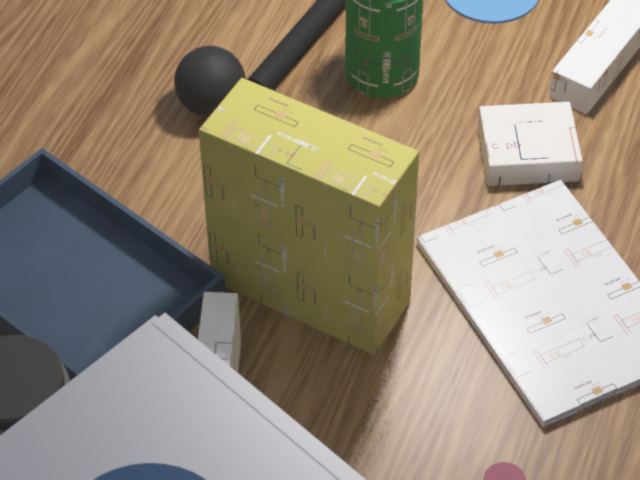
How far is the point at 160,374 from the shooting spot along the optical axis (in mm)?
1222

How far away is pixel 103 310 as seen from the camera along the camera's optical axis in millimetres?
1529

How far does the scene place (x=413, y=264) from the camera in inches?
61.54

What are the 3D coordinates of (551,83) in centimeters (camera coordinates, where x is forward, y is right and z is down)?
(167.3, 21.7, -14.7)

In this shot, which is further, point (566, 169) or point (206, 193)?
point (566, 169)

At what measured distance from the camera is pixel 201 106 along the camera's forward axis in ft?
5.365

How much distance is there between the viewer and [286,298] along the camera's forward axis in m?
1.509

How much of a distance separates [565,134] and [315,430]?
37.6 cm

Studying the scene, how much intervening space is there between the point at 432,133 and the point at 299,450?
0.546 meters

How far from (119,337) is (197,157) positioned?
0.701 feet

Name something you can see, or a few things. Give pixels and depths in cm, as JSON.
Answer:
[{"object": "book", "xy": [544, 298], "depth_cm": 152.7}]

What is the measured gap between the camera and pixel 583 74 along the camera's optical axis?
1656 millimetres

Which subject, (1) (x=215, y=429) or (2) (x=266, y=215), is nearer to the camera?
(1) (x=215, y=429)

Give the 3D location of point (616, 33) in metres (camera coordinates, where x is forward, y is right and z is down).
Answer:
(1.689, 0.280, -0.195)

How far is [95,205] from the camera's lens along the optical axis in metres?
1.595

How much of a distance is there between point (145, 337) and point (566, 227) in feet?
1.582

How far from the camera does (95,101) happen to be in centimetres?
168.7

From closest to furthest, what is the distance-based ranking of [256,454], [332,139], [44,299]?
[256,454] < [332,139] < [44,299]
